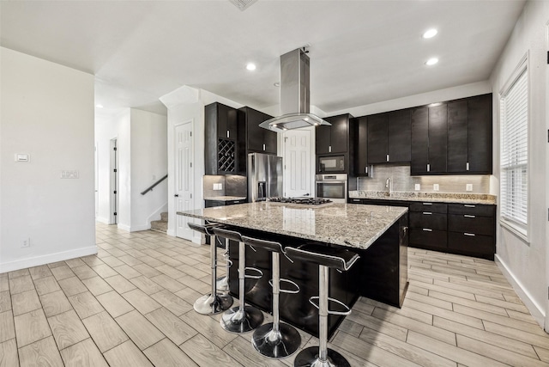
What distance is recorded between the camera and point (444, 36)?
2.59m

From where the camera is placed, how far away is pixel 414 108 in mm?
4113

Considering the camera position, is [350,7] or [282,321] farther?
[350,7]

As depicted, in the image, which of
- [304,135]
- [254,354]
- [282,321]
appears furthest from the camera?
[304,135]

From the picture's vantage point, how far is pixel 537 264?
190 centimetres

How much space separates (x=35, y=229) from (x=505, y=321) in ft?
17.6

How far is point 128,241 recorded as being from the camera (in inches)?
166

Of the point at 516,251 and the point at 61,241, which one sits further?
the point at 61,241

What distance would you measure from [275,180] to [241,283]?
303 centimetres

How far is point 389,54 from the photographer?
2.98 meters

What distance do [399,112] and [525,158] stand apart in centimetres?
230

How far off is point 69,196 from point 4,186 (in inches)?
25.4

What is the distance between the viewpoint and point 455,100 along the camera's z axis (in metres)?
3.74

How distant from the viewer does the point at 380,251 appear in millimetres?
2115

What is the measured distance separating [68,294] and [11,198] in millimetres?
1720

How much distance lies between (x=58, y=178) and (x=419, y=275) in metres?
5.13

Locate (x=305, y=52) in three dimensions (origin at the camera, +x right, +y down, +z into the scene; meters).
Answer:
(0.41, -1.70, 2.91)

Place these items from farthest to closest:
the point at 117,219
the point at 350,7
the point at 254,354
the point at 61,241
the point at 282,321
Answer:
the point at 117,219
the point at 61,241
the point at 350,7
the point at 282,321
the point at 254,354

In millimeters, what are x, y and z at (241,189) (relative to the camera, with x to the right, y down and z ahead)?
(-671, 122, 4527)

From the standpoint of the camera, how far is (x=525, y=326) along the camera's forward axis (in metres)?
1.78

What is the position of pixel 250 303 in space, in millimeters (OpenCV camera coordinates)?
(-226, 1151, 2137)

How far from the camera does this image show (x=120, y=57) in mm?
3098
